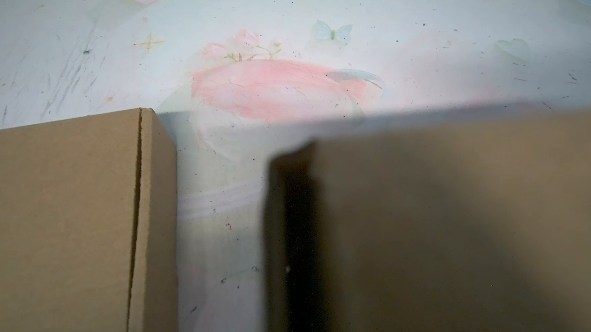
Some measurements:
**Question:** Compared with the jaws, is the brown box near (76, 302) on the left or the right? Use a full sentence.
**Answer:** Measured against the claw, the brown box near (76, 302) lies left.

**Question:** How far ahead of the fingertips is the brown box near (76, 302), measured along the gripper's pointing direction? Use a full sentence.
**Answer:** The brown box near (76, 302) lies ahead of the gripper tips, along the gripper axis, by 1.0 cm.

